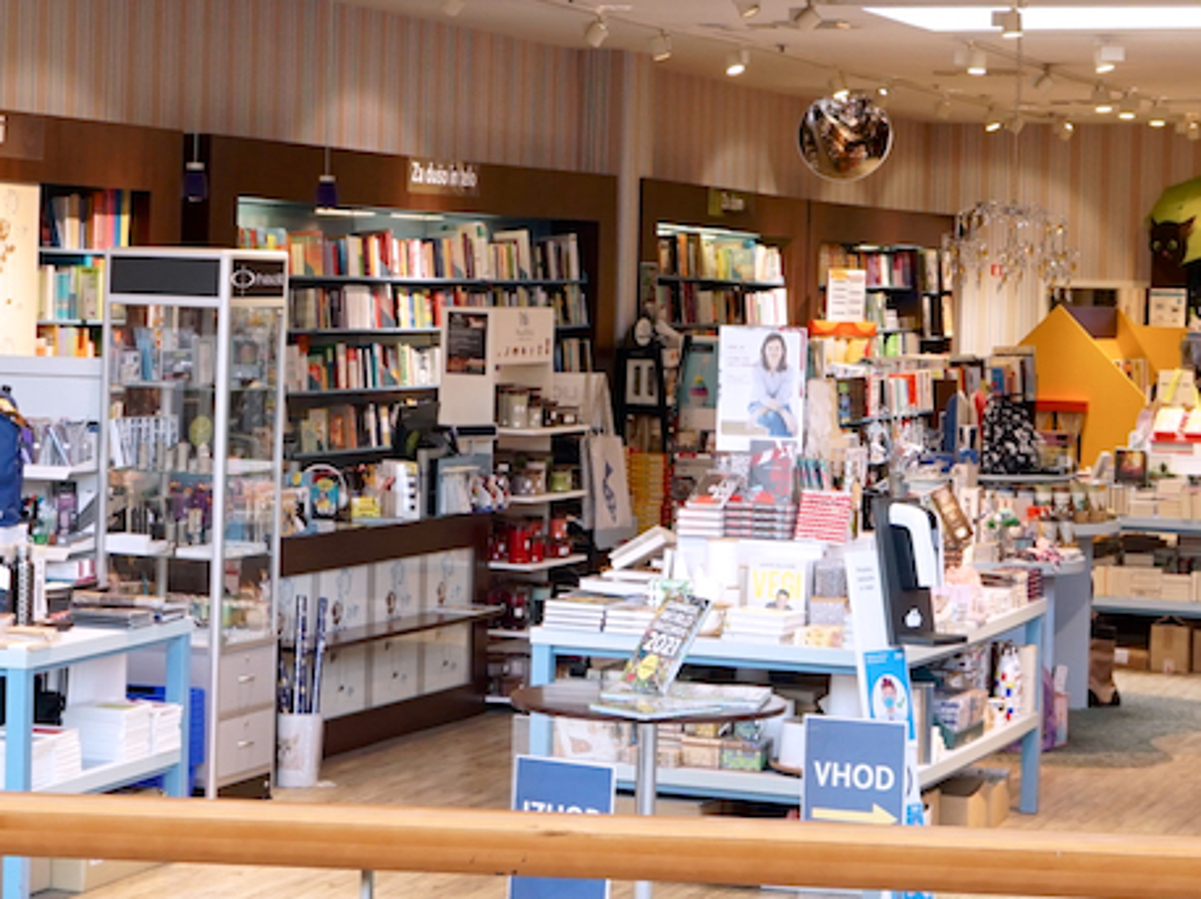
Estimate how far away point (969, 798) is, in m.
8.25
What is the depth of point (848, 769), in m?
6.23
